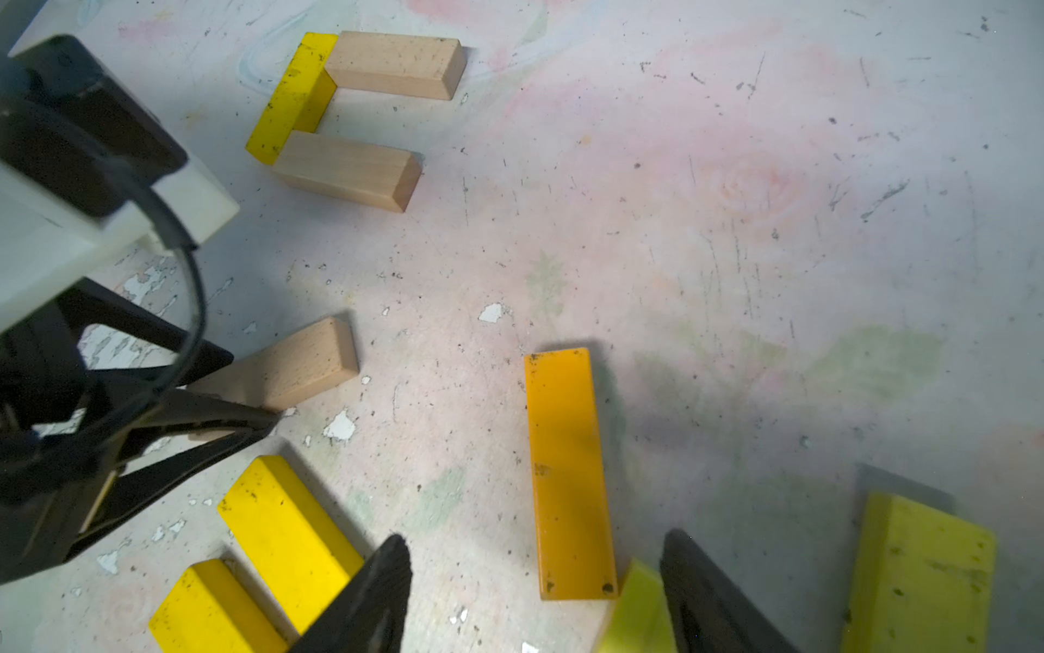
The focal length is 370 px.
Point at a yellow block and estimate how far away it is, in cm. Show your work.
Location: (574, 534)
Edge pixels: (532, 477), (604, 472)
Apparent size = √((604 - 532)² + (477 - 472)²) = 72 px
Actual size ≈ 2.9 cm
Distance = focal length · actual size / apparent size = 370 · 2.9 / 72 = 14.9 cm
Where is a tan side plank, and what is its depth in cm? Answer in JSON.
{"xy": [397, 64], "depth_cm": 23.0}
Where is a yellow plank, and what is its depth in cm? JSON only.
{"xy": [922, 579], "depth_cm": 12.0}
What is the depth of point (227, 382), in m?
0.192
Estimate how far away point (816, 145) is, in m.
0.181
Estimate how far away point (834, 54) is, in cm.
19.2
